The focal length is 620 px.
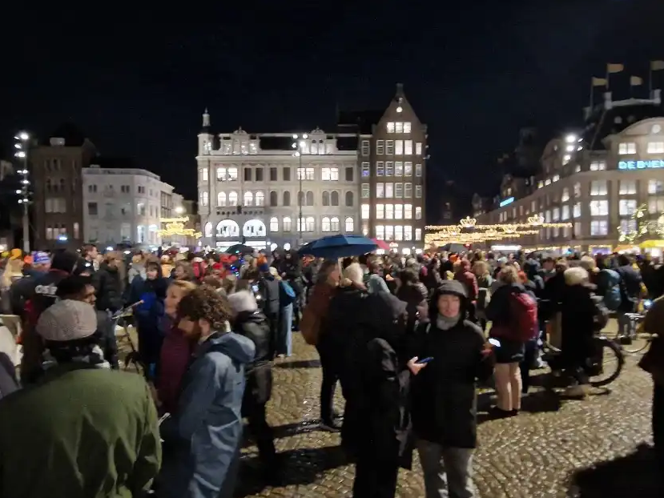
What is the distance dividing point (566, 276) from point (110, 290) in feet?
23.1

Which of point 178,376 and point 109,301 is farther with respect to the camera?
point 109,301

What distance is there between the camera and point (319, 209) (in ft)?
224

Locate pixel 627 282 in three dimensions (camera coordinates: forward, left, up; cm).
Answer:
(1373, -643, -72)

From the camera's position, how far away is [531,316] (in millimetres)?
7662

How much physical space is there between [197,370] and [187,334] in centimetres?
64

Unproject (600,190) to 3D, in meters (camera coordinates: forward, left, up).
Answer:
(65.45, -27.86, 6.12)

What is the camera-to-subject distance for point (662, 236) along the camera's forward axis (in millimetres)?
58984

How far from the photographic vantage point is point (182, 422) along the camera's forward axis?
3.25m

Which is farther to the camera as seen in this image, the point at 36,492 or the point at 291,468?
the point at 291,468

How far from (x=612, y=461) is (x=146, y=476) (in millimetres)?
5238

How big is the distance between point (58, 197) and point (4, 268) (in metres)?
57.6

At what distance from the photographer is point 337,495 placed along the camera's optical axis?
17.6 ft

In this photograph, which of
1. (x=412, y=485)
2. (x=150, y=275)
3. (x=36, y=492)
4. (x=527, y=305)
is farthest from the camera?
(x=150, y=275)

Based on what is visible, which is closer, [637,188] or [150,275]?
[150,275]

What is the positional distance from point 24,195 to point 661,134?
59992 millimetres

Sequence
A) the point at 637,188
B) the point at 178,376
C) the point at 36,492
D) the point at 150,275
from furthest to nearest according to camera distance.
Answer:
the point at 637,188 → the point at 150,275 → the point at 178,376 → the point at 36,492

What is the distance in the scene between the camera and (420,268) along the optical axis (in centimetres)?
1543

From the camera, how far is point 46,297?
19.9ft

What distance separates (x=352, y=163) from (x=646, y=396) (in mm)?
60240

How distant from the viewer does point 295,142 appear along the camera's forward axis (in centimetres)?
6737

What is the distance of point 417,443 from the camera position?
4.53 metres

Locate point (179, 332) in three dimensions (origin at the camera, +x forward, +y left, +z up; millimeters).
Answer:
(4342, 1068, -587)
